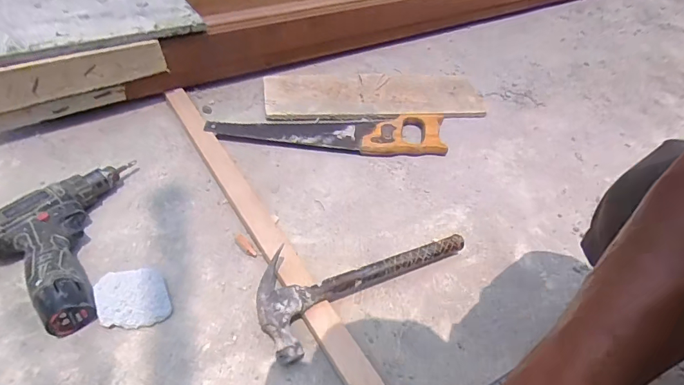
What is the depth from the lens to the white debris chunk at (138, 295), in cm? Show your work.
Opposite edges: (94, 298), (170, 298)
Actual size across the view: about 8.9 cm
Size in pixels = 170 - 94 = 76 px
Focal length: about 430 px
Depth = focal length * actual size / size in pixels = 430 * 8.9 / 76 = 50.4 cm
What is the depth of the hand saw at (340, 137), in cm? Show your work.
Opposite edges: (205, 131), (439, 131)
Actual size across the view: about 41.0 cm
Size in pixels = 439 - 205 = 234 px
Depth = focal length * actual size / size in pixels = 430 * 41.0 / 234 = 75.3 cm
